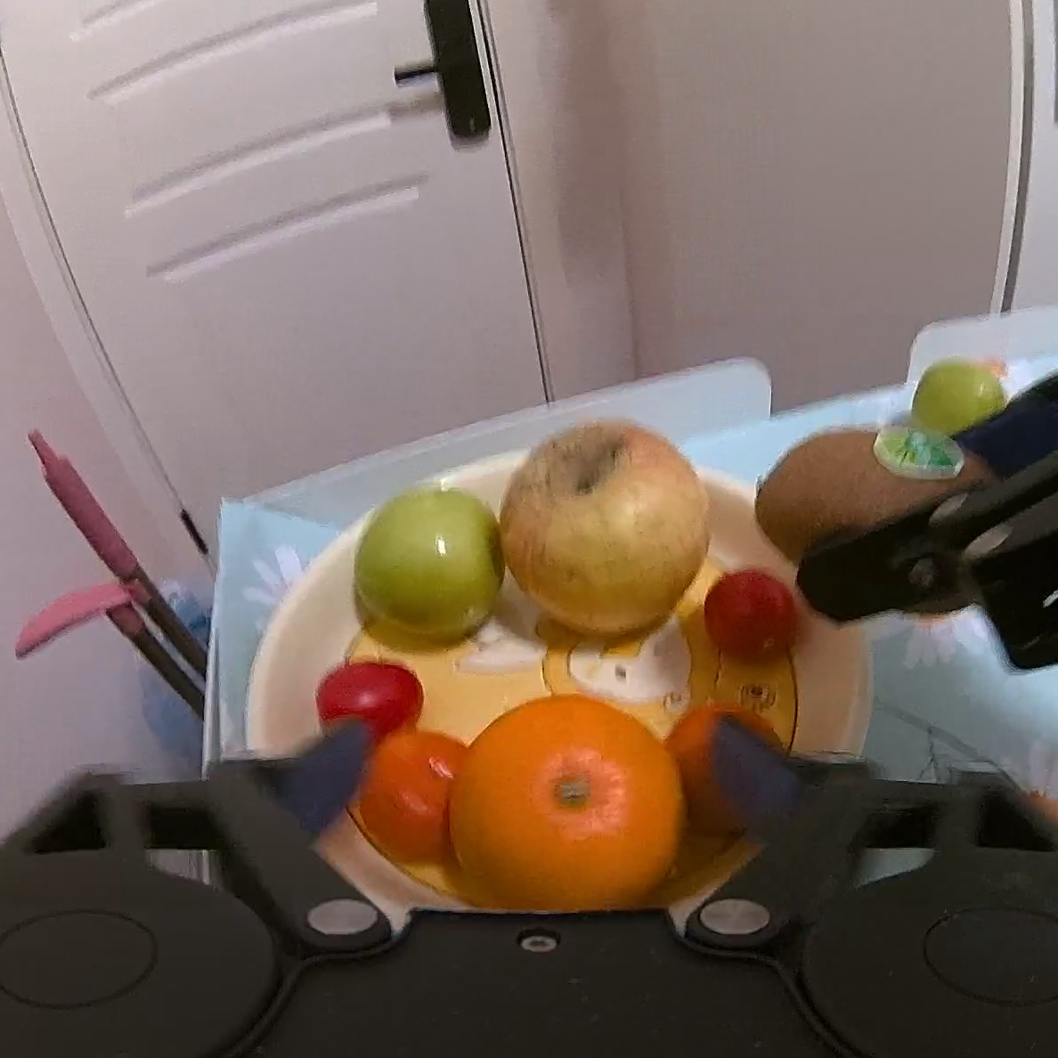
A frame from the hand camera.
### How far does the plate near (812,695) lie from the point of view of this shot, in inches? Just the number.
8

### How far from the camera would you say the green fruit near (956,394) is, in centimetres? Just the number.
27

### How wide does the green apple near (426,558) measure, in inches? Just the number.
2

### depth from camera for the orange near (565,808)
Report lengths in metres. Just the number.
0.14

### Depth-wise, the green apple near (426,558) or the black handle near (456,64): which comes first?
green apple

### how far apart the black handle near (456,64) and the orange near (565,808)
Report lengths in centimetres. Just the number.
108

